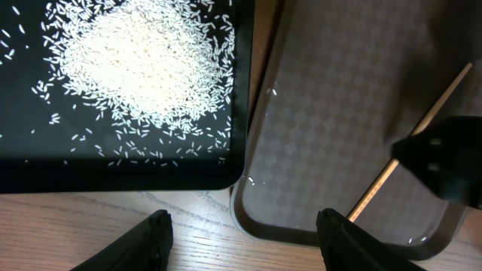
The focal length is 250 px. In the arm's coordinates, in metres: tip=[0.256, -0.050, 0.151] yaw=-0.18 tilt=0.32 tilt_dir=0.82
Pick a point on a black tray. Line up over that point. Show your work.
Black tray: pixel (39, 175)
Where the gripper would land: (214, 140)
Error right in the picture ≈ -0.161 m
Error up in the picture ≈ -0.028 m
Picture right, in the arm's axes = (cos(yaw), sin(yaw)) = (cos(-0.18), sin(-0.18)) = (0.984, -0.179)
Picture up, in the arm's axes = (-sin(yaw), cos(yaw)) = (0.179, 0.984)
Move = error right × picture right + error up × picture up = -0.161 × (0.984, -0.179) + (-0.028) × (0.179, 0.984) = (-0.163, 0.001) m
New position = tip + move = (0.256, -0.050) + (-0.163, 0.001) = (0.093, -0.049) m
Distance to move = √((-0.163)² + 0.001²) = 0.163 m
Already lined up (within 0.02 m)? 0.163 ≥ 0.02, so no
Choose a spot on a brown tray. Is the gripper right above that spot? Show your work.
Brown tray: pixel (318, 138)
Where the gripper would land: (214, 140)
Error right in the picture ≈ 0.113 m
Error up in the picture ≈ 0.000 m
Picture right, in the arm's axes = (cos(yaw), sin(yaw)) = (cos(-0.18), sin(-0.18)) = (0.984, -0.179)
Picture up, in the arm's axes = (-sin(yaw), cos(yaw)) = (0.179, 0.984)
Move = error right × picture right + error up × picture up = 0.113 × (0.984, -0.179) + 0.000 × (0.179, 0.984) = (0.111, -0.020) m
New position = tip + move = (0.256, -0.050) + (0.111, -0.020) = (0.367, -0.070) m
Distance to move = √(0.111² + (-0.020)²) = 0.113 m
Lined up (within 0.02 m)? 0.113 ≥ 0.02, so no
